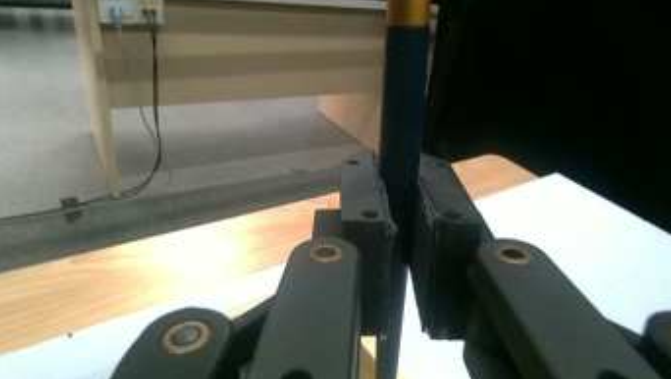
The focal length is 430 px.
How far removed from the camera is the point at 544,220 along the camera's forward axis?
48.6 cm

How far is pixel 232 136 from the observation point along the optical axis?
6.897 feet

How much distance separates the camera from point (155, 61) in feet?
4.574

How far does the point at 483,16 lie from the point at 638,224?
993 mm

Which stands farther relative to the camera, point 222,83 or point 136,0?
point 222,83

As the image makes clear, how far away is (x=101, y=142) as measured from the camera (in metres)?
1.604

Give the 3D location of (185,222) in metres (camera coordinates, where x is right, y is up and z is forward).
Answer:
(-0.528, -0.117, 1.522)

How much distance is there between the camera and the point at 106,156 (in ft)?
5.055

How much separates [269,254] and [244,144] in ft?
5.616

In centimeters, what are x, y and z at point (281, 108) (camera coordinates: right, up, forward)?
(-30.5, 46.0, 243.9)

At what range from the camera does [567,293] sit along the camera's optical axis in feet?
0.207

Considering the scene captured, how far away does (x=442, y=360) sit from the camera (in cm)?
30.6

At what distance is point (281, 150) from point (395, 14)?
1989mm

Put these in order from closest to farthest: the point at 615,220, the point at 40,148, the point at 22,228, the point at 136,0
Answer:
the point at 615,220 → the point at 136,0 → the point at 22,228 → the point at 40,148

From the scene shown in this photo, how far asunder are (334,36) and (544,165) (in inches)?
38.23

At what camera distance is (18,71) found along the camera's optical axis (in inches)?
97.65

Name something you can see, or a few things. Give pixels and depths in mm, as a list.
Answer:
- light wooden desk (228, 46): 1502 mm
- stick (403, 146): 93 mm

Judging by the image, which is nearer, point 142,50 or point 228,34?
point 142,50
